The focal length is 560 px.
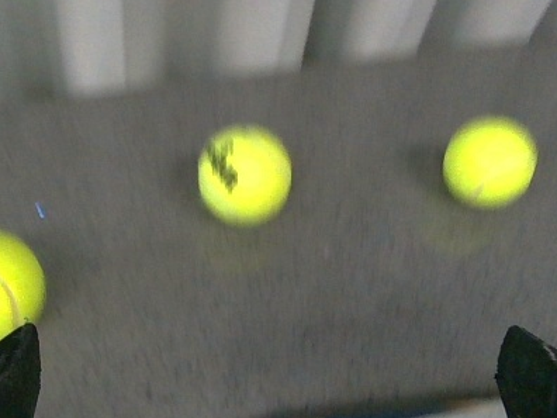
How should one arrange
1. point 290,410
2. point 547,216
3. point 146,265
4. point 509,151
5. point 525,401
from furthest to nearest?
point 547,216, point 509,151, point 146,265, point 290,410, point 525,401

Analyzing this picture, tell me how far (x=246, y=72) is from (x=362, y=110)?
0.12 meters

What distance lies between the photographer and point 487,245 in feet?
1.48

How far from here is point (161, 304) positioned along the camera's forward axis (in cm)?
36.4

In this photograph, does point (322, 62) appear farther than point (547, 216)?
Yes

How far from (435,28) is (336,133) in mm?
216

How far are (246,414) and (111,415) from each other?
0.08 meters

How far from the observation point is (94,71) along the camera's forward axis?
0.50 meters

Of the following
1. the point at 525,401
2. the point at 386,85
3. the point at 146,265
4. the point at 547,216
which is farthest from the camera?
the point at 386,85

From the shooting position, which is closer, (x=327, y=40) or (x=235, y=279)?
(x=235, y=279)

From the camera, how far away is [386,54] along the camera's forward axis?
2.066 ft

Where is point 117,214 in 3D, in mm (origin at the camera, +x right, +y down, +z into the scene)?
(-121, 4, 413)

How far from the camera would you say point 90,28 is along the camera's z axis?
0.47 metres

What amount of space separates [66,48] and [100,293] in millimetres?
238

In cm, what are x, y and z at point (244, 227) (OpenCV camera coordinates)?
(-2.7, 1.4, 42.4)

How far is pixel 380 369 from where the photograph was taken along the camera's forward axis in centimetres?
35.8

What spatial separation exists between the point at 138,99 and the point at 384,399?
33.9 cm

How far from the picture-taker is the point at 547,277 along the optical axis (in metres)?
0.44

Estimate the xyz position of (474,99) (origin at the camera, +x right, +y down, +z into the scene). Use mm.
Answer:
(198, -111, 601)

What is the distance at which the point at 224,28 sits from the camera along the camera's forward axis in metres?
0.54

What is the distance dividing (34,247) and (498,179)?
342 mm

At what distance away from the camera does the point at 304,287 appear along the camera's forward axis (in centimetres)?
39.4

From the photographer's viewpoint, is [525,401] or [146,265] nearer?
[525,401]
